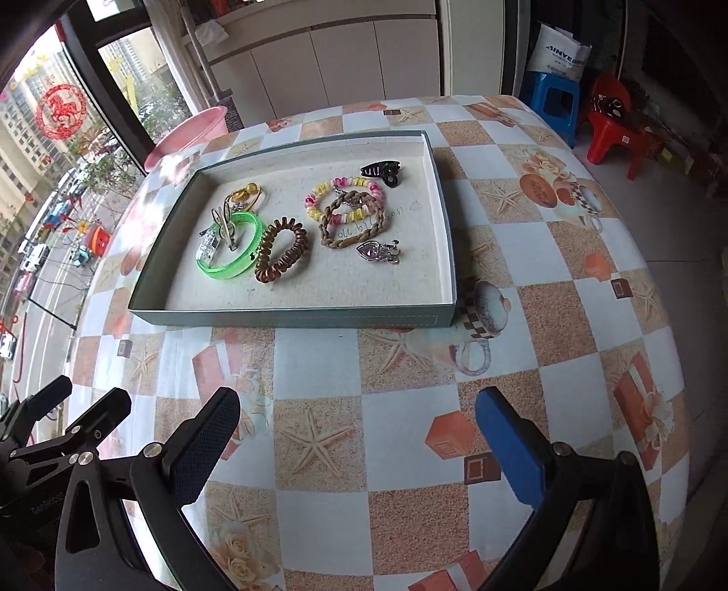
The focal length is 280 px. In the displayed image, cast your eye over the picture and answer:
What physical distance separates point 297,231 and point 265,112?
1.403 m

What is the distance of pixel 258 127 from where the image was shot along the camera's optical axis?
1.292 ft

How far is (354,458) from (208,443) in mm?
110

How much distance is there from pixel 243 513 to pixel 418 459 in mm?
133

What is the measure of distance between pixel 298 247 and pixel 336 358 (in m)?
0.098

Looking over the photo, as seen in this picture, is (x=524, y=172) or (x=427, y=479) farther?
(x=524, y=172)

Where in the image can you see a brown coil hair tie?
(282,255)

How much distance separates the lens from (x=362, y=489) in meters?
0.153

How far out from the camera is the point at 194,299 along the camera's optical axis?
0.238 meters

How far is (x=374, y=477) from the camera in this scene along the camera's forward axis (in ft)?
0.512

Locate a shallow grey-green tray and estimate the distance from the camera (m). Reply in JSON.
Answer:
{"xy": [292, 316], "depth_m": 0.186}

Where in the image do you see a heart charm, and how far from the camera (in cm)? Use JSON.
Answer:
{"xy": [374, 251], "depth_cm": 21.7}

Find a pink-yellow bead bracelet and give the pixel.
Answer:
(314, 199)

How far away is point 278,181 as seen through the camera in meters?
0.293

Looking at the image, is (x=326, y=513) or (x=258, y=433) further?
(x=258, y=433)

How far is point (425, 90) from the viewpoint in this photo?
106.2 centimetres

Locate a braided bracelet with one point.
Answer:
(353, 223)

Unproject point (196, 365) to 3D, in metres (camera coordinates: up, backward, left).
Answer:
(-0.048, -0.210, 0.138)

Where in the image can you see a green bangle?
[237,265]

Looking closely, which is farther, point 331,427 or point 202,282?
point 202,282

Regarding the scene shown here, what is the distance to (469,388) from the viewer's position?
0.171 metres

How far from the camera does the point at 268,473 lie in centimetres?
16.5

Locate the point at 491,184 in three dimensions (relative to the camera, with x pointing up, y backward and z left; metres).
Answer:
(0.131, -0.246, -0.140)
